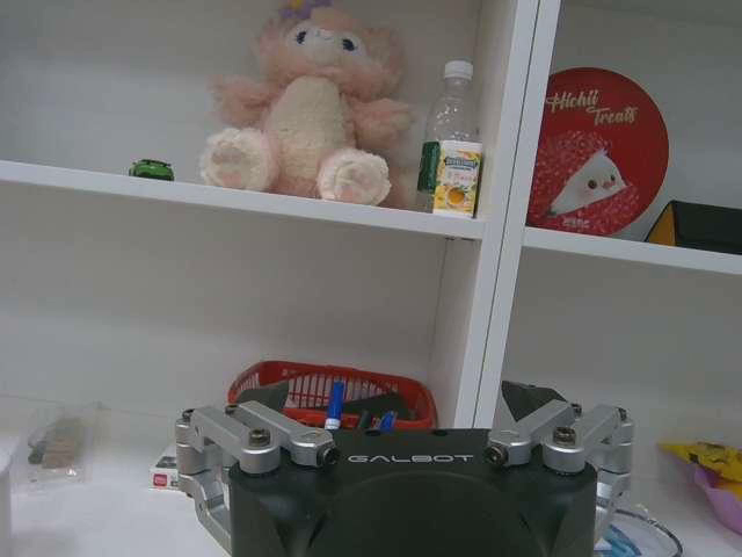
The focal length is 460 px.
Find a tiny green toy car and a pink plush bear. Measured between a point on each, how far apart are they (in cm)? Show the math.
Tiny green toy car: at (143, 168), depth ≈ 47.6 cm
Pink plush bear: at (307, 124), depth ≈ 53.0 cm
Gap in the image plane ≈ 17.8 cm
Depth gap = 53.0 - 47.6 = 5.4 cm
Straight-line distance = √(gap in the image plane² + depth gap²) = √(17.8² + 5.4²) = 18.6 cm
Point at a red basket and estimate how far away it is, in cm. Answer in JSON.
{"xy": [310, 382], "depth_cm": 69.2}
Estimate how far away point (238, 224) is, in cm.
67.7
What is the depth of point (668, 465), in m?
0.70
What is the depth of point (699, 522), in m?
0.60
